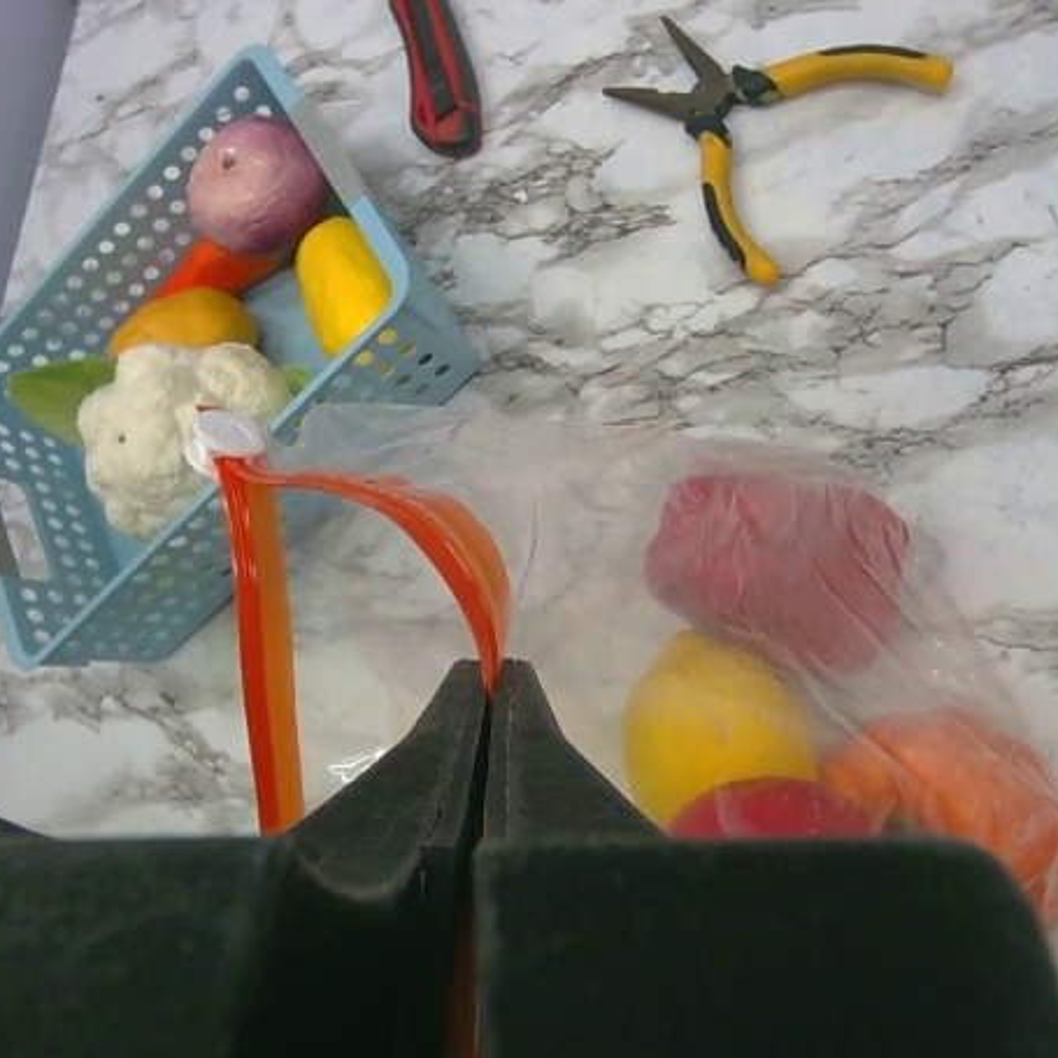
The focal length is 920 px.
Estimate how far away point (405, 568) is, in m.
0.47
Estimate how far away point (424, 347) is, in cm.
41.8
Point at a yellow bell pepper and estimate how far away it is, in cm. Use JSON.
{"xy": [338, 273], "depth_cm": 44.0}
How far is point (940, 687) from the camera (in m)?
0.33
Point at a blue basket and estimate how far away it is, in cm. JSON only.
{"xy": [122, 598], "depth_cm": 46.7}
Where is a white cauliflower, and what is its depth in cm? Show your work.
Location: (138, 417)
Edges: (94, 489), (238, 344)
Span in pixels = √((238 − 94)² + (489 − 344)²) = 204 px
Real span ≈ 10.6 cm
Distance = focal length × real span / span in pixels = 920 × 10.6 / 204 = 47.8 cm
